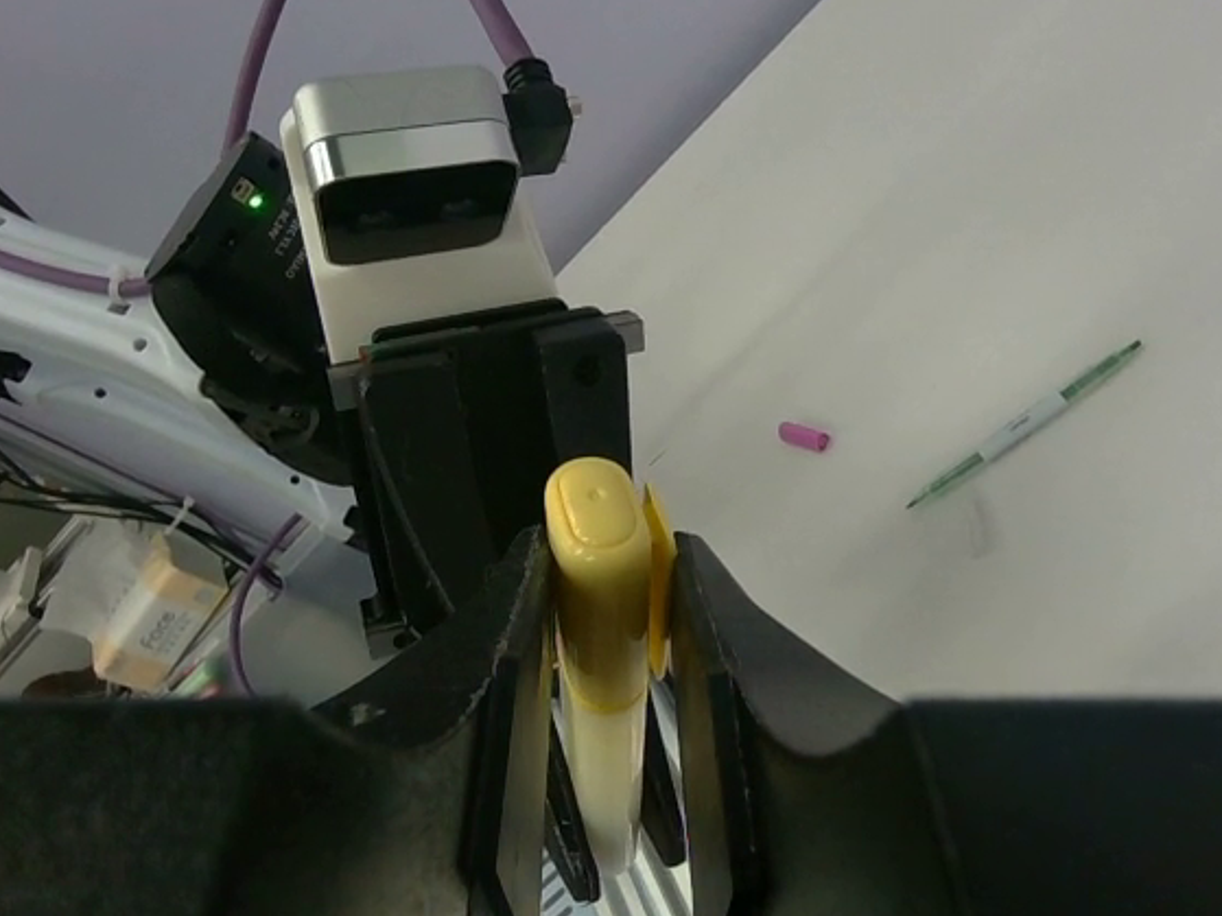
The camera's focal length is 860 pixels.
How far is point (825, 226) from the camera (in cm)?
60.7
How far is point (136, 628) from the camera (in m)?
0.86
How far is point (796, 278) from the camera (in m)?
0.60
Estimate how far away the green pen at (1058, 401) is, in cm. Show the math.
Actual size ~ 13.8 cm
Opposite edges: (908, 509), (1140, 343)
Size in the image = sqrt((1140 - 908)**2 + (509 - 343)**2) = 285 px
Distance = focal length * actual size / size in the image = 860 * 13.8 / 285 = 41.6 cm
